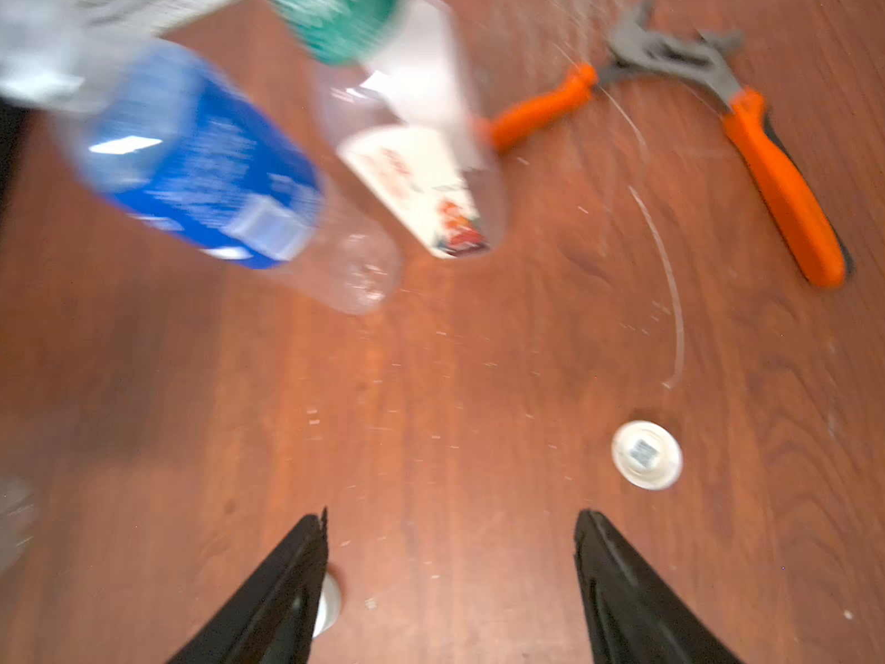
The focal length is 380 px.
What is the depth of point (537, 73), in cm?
27.0
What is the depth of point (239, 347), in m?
0.304
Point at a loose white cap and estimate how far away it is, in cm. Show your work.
Position in the image: (646, 455)
Opposite edges: (627, 479), (666, 430)
Apparent size = √((666 - 627)² + (479 - 430)²) = 63 px
Physical size ≈ 3.2 cm
Depth = focal length · physical size / apparent size = 380 · 3.2 / 63 = 19.3 cm
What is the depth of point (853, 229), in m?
0.195
